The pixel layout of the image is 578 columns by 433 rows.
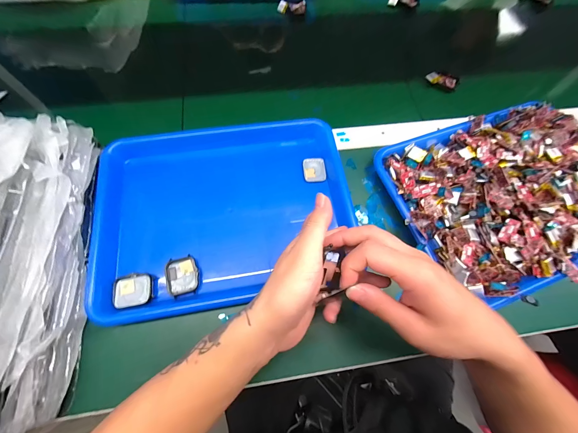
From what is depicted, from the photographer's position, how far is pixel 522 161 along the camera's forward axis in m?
0.344

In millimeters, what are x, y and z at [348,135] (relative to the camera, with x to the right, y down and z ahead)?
(98, -133, 405)

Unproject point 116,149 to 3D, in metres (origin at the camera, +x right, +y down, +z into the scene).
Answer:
(-0.240, -0.094, 0.343)

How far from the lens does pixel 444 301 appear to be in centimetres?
18.1

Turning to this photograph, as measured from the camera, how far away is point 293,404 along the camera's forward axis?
1.322 feet

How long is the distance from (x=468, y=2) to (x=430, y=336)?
129.9 centimetres

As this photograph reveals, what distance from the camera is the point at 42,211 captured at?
0.867 ft

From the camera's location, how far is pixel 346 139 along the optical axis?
403 millimetres

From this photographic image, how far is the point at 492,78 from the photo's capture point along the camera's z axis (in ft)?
3.447

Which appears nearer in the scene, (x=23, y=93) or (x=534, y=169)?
(x=534, y=169)

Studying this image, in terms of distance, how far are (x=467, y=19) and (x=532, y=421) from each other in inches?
52.82

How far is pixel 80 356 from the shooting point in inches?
11.11

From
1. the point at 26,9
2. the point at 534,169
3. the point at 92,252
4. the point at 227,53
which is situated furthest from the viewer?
the point at 227,53

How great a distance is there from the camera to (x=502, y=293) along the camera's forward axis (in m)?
0.296

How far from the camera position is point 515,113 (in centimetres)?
38.8

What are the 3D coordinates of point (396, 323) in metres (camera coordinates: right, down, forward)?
(0.087, 0.086, 0.198)

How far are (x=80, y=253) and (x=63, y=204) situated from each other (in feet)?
0.199

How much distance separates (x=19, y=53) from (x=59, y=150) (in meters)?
0.618

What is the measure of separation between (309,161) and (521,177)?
294 mm

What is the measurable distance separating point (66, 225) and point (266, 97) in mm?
418

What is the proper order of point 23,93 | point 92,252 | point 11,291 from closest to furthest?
1. point 11,291
2. point 92,252
3. point 23,93

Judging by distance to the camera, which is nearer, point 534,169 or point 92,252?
point 92,252
